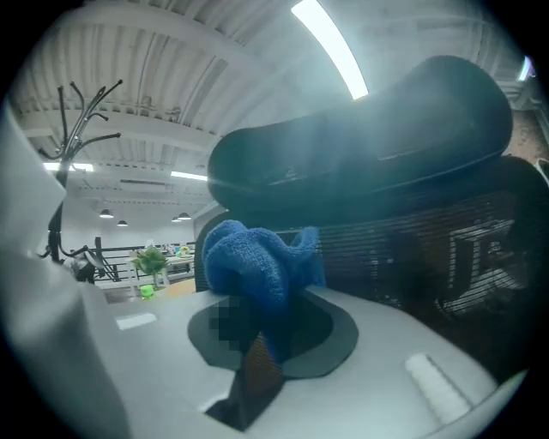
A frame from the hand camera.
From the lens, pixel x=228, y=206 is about 186 millimetres away.
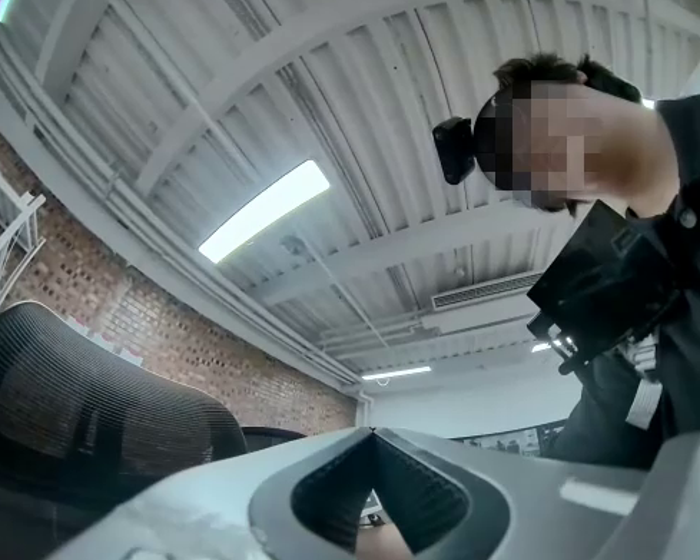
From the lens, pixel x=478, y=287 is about 2112 millimetres away.
